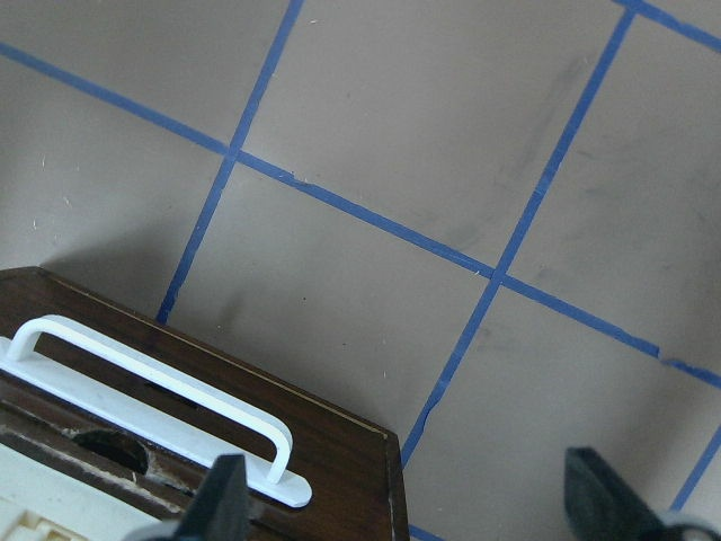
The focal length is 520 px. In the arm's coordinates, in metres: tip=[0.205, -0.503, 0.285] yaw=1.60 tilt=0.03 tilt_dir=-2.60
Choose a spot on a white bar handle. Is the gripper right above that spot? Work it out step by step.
White bar handle: at (126, 357)
Going straight down, the gripper lands at: (385, 315)
Offset right in the picture: about -0.143 m
Offset up in the picture: about 0.005 m (measured parallel to the ground, though from here the point appears below the landing spot)
Picture right, in the arm's axes = (cos(yaw), sin(yaw)) = (cos(1.60), sin(1.60)) = (-0.029, 1.000)
Picture up, in the arm's axes = (-sin(yaw), cos(yaw)) = (-1.000, -0.029)
Move = offset right * picture right + offset up * picture up = -0.143 * (-0.029, 1.000) + 0.005 * (-1.000, -0.029) = (-0.001, -0.143) m
New position = tip + move = (0.205, -0.503) + (-0.001, -0.143) = (0.204, -0.646) m
Length of the move = sqrt((-0.001)^2 + (-0.143)^2) = 0.143 m
Lined up (within 0.02 m)? 0.143 >= 0.02, so no
